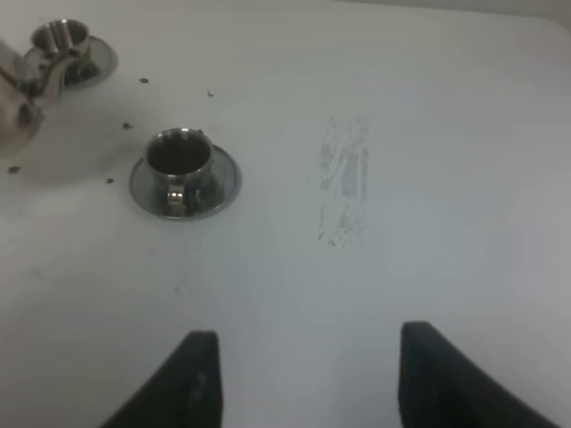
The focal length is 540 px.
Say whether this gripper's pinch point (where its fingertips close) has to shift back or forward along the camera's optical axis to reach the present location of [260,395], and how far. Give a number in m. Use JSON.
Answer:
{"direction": "forward", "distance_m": 0.234}

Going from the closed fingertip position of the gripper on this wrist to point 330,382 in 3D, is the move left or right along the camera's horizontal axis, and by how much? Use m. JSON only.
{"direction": "right", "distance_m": 0.027}

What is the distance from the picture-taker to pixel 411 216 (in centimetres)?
45.4

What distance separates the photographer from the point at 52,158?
49.0cm

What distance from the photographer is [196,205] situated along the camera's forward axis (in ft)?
1.452

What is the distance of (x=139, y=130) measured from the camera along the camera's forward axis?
0.516 m

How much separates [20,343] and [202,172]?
178mm

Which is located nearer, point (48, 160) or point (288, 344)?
point (288, 344)

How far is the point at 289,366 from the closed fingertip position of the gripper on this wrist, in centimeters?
25.7

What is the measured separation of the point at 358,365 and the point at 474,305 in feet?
0.335

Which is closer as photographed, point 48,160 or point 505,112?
point 48,160

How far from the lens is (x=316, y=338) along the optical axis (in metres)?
0.380

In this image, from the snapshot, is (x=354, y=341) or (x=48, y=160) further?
(x=48, y=160)

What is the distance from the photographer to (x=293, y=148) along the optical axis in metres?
0.505

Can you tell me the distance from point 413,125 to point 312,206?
14.7 centimetres

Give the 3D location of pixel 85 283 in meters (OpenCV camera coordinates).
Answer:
(-0.149, 0.050, 0.405)

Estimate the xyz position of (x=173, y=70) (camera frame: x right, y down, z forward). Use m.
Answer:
(-0.118, -0.157, 0.578)

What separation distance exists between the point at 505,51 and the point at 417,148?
0.663 feet

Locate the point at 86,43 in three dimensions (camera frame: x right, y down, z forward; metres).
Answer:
(-0.201, -0.177, 0.552)

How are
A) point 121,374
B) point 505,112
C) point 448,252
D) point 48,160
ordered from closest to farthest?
point 121,374
point 448,252
point 48,160
point 505,112

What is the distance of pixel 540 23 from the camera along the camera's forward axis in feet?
2.132

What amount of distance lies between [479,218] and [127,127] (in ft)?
1.091

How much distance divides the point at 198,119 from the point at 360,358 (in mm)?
283

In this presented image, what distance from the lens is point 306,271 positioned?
1.365ft

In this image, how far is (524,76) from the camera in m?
0.582

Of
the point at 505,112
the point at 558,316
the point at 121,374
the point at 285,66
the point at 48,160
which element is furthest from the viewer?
the point at 285,66

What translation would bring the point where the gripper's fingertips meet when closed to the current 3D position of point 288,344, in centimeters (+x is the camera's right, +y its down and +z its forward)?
(-0.1, 5.8, 25.7)
